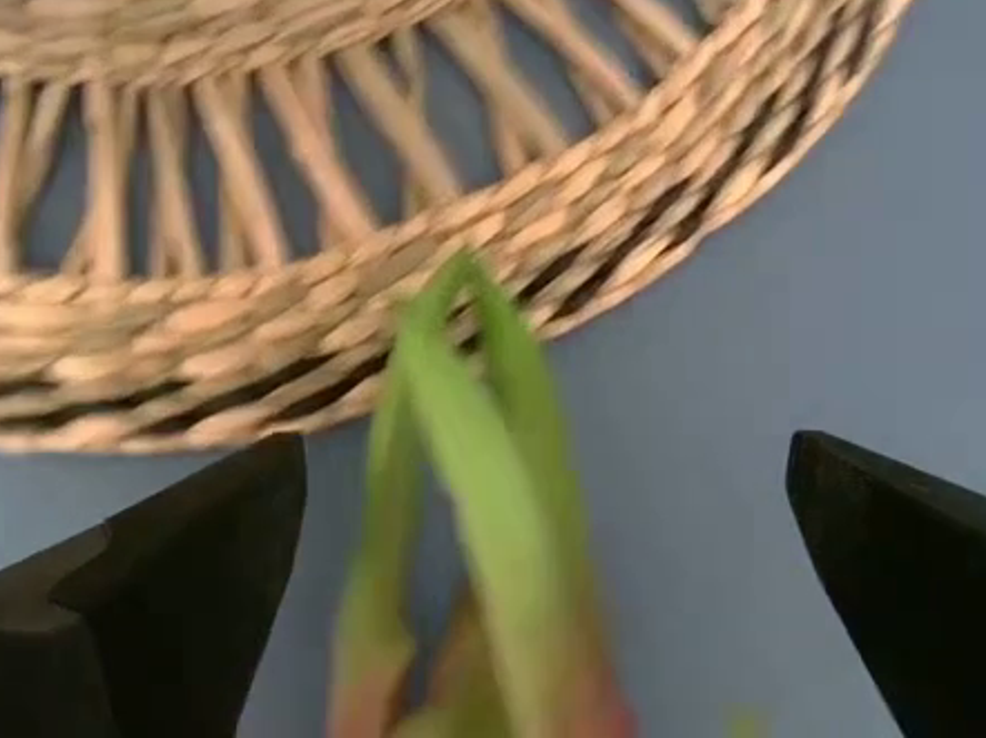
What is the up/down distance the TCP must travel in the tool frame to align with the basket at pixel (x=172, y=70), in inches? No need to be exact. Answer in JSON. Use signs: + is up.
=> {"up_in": 2}
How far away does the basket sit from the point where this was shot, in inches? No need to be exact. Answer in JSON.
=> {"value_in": 5}
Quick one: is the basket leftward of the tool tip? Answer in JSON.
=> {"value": true}
